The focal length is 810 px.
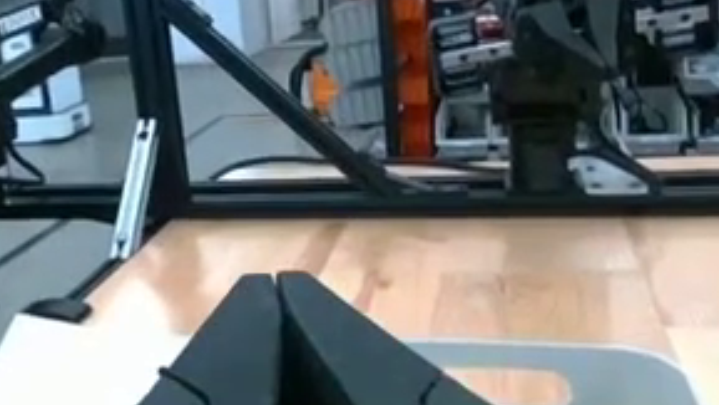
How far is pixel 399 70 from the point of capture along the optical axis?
93.82 inches

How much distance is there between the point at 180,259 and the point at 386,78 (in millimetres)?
1762

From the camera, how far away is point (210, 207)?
0.792 metres

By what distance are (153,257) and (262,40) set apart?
4136 millimetres

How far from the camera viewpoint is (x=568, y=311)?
0.569 m

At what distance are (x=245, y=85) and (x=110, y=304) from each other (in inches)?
9.48

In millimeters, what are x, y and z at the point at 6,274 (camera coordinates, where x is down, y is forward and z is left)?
(265, 2701, 1264)

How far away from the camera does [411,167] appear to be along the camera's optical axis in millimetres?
832

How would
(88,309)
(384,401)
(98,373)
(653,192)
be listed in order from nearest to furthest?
(384,401) → (98,373) → (88,309) → (653,192)

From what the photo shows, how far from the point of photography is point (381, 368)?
7.7cm

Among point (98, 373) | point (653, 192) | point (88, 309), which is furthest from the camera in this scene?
point (653, 192)

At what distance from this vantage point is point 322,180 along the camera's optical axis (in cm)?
81.1

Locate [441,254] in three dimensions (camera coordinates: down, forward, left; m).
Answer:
(0.041, 0.674, -0.062)

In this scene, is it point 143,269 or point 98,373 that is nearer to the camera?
point 98,373

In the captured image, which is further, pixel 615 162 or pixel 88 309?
pixel 615 162

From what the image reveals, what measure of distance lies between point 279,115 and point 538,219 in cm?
24.2

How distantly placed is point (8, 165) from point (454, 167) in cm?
49.5

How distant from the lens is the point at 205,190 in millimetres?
823

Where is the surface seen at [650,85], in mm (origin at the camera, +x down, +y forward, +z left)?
(-299, 2187, -712)

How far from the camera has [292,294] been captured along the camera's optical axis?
0.317 feet

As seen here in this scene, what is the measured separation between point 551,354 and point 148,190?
0.460m

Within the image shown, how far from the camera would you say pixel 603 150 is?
28.81 inches
